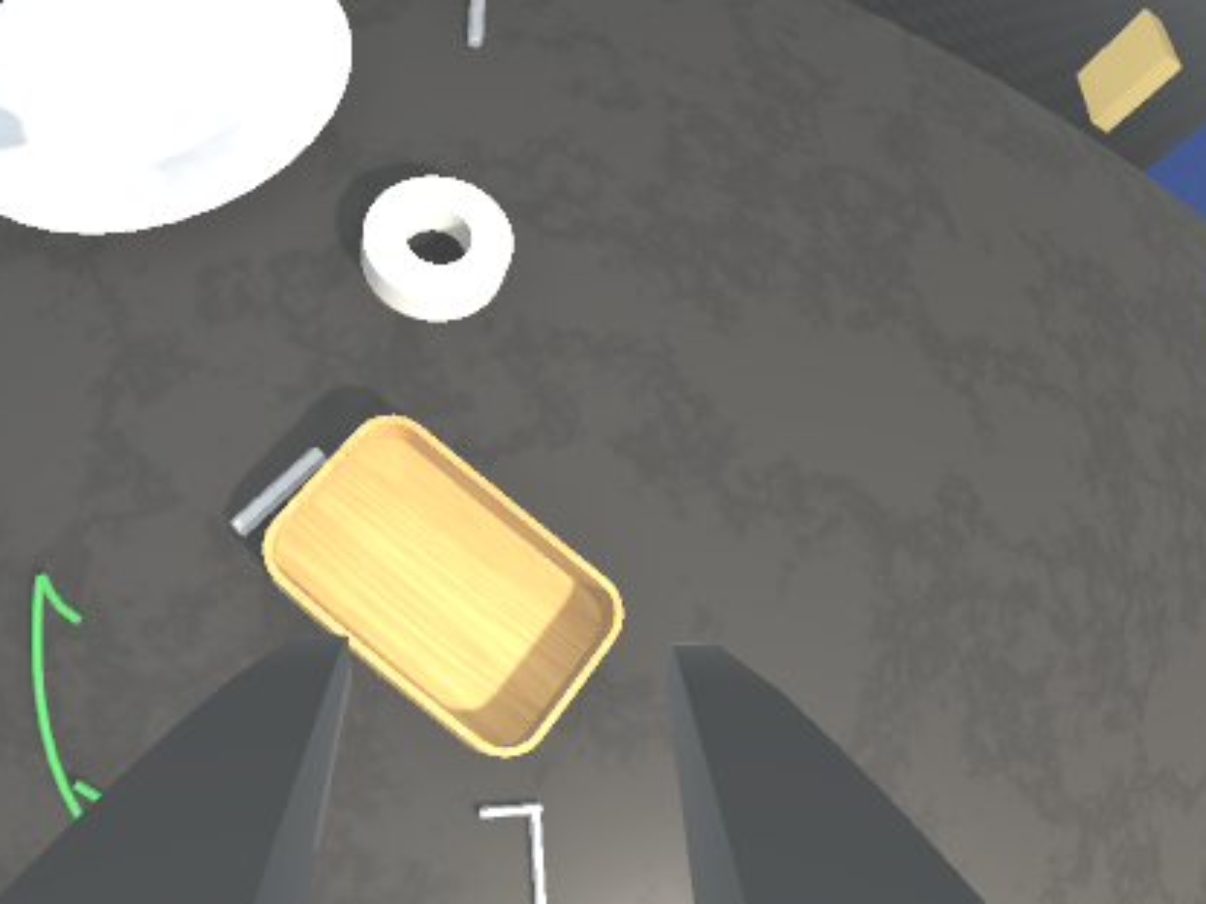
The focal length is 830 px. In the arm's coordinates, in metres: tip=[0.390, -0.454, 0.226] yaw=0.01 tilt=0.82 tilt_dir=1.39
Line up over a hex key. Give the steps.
Hex key: at (536, 864)
Where the gripper would land if lowered straight down: (391, 702)
Error right in the picture ≈ 0.062 m
Error up in the picture ≈ -0.067 m
Picture right, in the arm's axes = (cos(yaw), sin(yaw)) = (cos(0.01), sin(0.01)) = (1.000, 0.010)
Picture up, in the arm's axes = (-sin(yaw), cos(yaw)) = (-0.010, 1.000)
Move = error right · picture right + error up · picture up = 0.062 · (1.000, 0.010) + (-0.067) · (-0.010, 1.000) = (0.063, -0.066) m
Goal = tip + move = (0.390, -0.454) + (0.063, -0.066) = (0.453, -0.520) m
Length of the move = √(0.063² + (-0.066)²) = 0.091 m
Lined up before the move (within 0.02 m)? 0.091 ≥ 0.02, so no
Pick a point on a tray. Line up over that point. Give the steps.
Tray: at (443, 585)
Where the gripper would land if lowered straight down: (391, 702)
Error right in the picture ≈ 0.018 m
Error up in the picture ≈ 0.050 m
Picture right, in the arm's axes = (cos(yaw), sin(yaw)) = (cos(0.01), sin(0.01)) = (1.000, 0.010)
Picture up, in the arm's axes = (-sin(yaw), cos(yaw)) = (-0.010, 1.000)
Move = error right · picture right + error up · picture up = 0.018 · (1.000, 0.010) + 0.050 · (-0.010, 1.000) = (0.017, 0.050) m
Goal = tip + move = (0.390, -0.454) + (0.017, 0.050) = (0.407, -0.404) m
Length of the move = √(0.017² + 0.050²) = 0.053 m
Lined up before the move (within 0.02 m)? 0.053 ≥ 0.02, so no
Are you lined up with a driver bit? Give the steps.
Driver bit: at (277, 492)
Where the gripper would land if lowered straight down: (391, 702)
Error right in the picture ≈ -0.054 m
Error up in the picture ≈ 0.083 m
Picture right, in the arm's axes = (cos(yaw), sin(yaw)) = (cos(0.01), sin(0.01)) = (1.000, 0.010)
Picture up, in the arm's axes = (-sin(yaw), cos(yaw)) = (-0.010, 1.000)
Move = error right · picture right + error up · picture up = -0.054 · (1.000, 0.010) + 0.083 · (-0.010, 1.000) = (-0.055, 0.082) m
Goal = tip + move = (0.390, -0.454) + (-0.055, 0.082) = (0.335, -0.372) m
Length of the move = √((-0.055)² + 0.082²) = 0.099 m
Lined up (within 0.02 m)? 0.099 ≥ 0.02, so no
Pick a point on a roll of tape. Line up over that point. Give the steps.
Roll of tape: at (446, 216)
Where the gripper would land if lowered straight down: (391, 702)
Error right in the picture ≈ 0.007 m
Error up in the picture ≈ 0.227 m
Picture right, in the arm's axes = (cos(yaw), sin(yaw)) = (cos(0.01), sin(0.01)) = (1.000, 0.010)
Picture up, in the arm's axes = (-sin(yaw), cos(yaw)) = (-0.010, 1.000)
Move = error right · picture right + error up · picture up = 0.007 · (1.000, 0.010) + 0.227 · (-0.010, 1.000) = (0.005, 0.227) m
Goal = tip + move = (0.390, -0.454) + (0.005, 0.227) = (0.395, -0.227) m
Length of the move = √(0.005² + 0.227²) = 0.227 m
Lined up before the move (within 0.02 m)? 0.227 ≥ 0.02, so no
